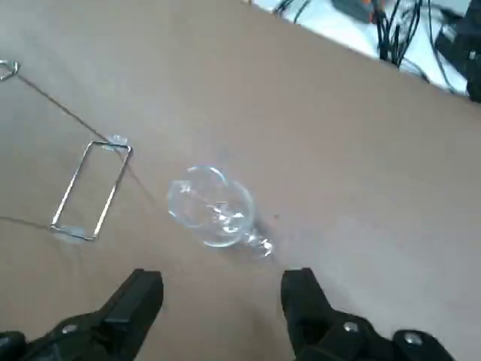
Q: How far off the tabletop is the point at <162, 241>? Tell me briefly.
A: It's 0.0 cm up.
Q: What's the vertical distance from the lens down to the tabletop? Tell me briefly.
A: It's 43.5 cm up.
